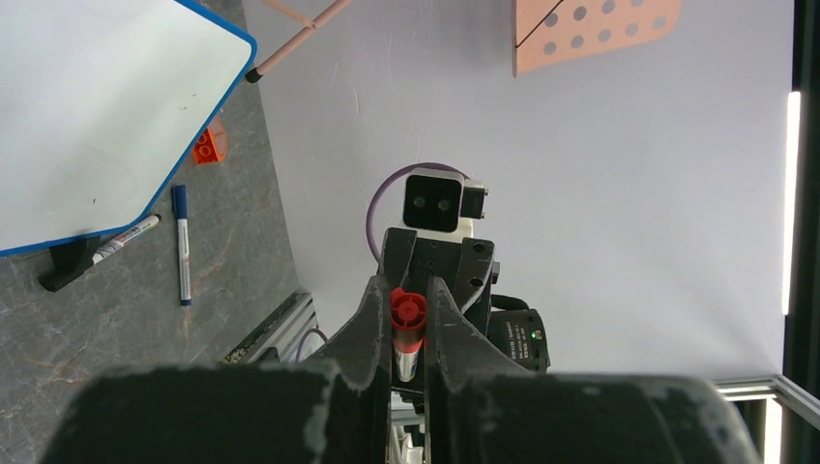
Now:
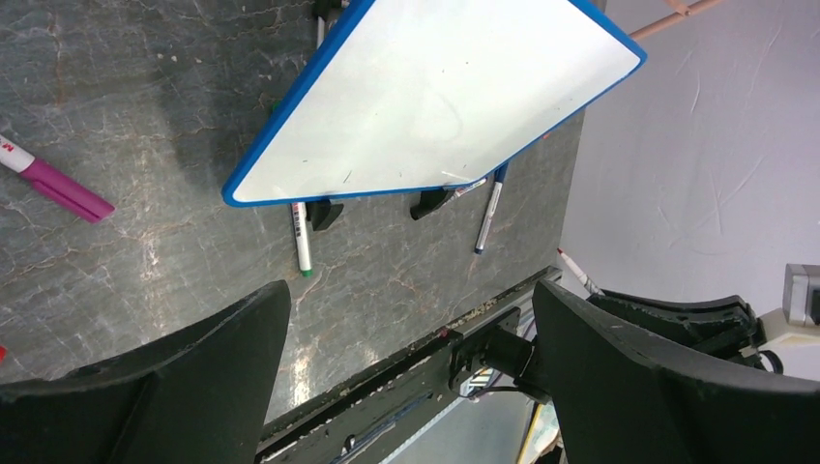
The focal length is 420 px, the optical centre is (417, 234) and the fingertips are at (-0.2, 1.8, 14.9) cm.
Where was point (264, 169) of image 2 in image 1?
out of view
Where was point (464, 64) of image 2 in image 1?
out of view
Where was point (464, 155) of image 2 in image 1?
[81, 185]
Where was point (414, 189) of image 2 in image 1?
[30, 248]
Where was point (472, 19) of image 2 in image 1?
out of view
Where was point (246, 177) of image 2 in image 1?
out of view
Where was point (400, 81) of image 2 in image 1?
out of view
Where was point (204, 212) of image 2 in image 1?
out of view
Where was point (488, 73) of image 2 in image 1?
out of view
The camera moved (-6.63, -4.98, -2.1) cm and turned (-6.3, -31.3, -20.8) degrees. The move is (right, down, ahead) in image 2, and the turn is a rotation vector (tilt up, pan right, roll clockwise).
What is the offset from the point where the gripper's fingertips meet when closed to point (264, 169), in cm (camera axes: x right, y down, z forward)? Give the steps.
In image 1: out of view, so can't triangulate
Depth ≈ 24.0 cm
Right of the camera = (x - centre x) * depth / focal length = (264 - 417) * 24.0 / 420 = -8.7 cm
Down from the camera = (y - centre y) * depth / focal length = (169 - 234) * 24.0 / 420 = -3.7 cm
Offset = (right, down, depth) - fingertips = (-8.7, -3.7, 24.0) - (-0.2, 1.8, 14.9) = (-8.5, -5.5, 9.1) cm
Is that point where the fingertips would close? no
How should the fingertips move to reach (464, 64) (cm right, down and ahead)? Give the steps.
In image 1: out of view, so can't triangulate
Depth ≈ 23.0 cm
Right of the camera = (x - centre x) * depth / focal length = (464 - 417) * 23.0 / 420 = 2.6 cm
Down from the camera = (y - centre y) * depth / focal length = (64 - 234) * 23.0 / 420 = -9.3 cm
Offset = (right, down, depth) - fingertips = (2.6, -9.3, 23.0) - (-0.2, 1.8, 14.9) = (2.8, -11.1, 8.1) cm
Is that point where the fingertips would close? no
